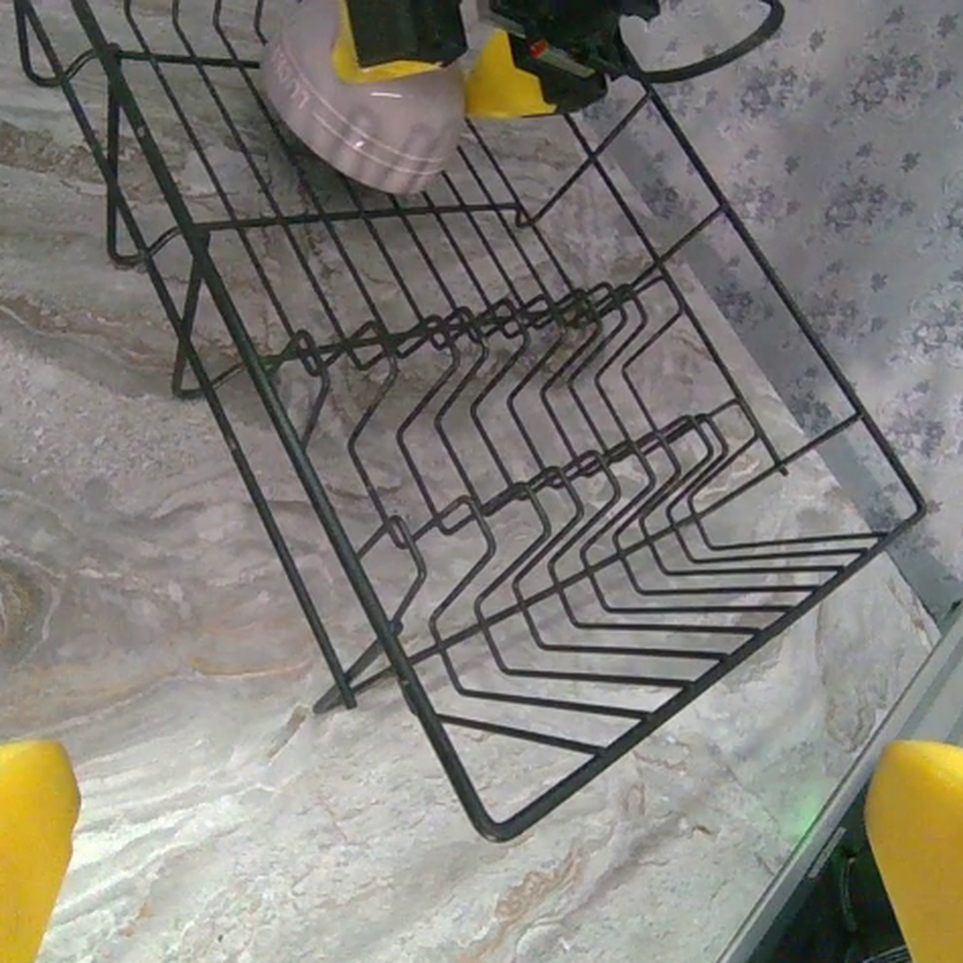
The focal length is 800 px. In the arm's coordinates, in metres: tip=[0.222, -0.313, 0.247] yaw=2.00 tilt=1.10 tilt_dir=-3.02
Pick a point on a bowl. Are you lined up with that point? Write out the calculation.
Bowl: pixel (365, 120)
Going straight down, the gripper lands at: (123, 914)
Gap right in the image ≈ 0.023 m
Gap up in the image ≈ 0.344 m
Image right, in the arm's axes = (cos(yaw), sin(yaw)) = (cos(2.00), sin(2.00)) = (-0.416, 0.909)
Image up, in the arm's axes = (-sin(yaw), cos(yaw)) = (-0.909, -0.416)
Move = gap right · image right + gap up · image up = 0.023 · (-0.416, 0.909) + 0.344 · (-0.909, -0.416) = (-0.322, -0.122) m
New position = tip + move = (0.222, -0.313) + (-0.322, -0.122) = (-0.100, -0.435) m
Distance to move = √((-0.322)² + (-0.122)²) = 0.344 m
Lined up (within 0.02 m)? 0.344 ≥ 0.02, so no
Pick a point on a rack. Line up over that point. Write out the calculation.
Rack: pixel (572, 550)
Going straight down, the gripper lands at: (123, 914)
Gap right in the image ≈ 0.194 m
Gap up in the image ≈ 0.186 m
Image right, in the arm's axes = (cos(yaw), sin(yaw)) = (cos(2.00), sin(2.00)) = (-0.416, 0.909)
Image up, in the arm's axes = (-sin(yaw), cos(yaw)) = (-0.909, -0.416)
Move = gap right · image right + gap up · image up = 0.194 · (-0.416, 0.909) + 0.186 · (-0.909, -0.416) = (-0.250, 0.099) m
New position = tip + move = (0.222, -0.313) + (-0.250, 0.099) = (-0.028, -0.214) m
Distance to move = √((-0.250)² + 0.099²) = 0.269 m
Lined up before moving (within 0.02 m)? 0.269 ≥ 0.02, so no
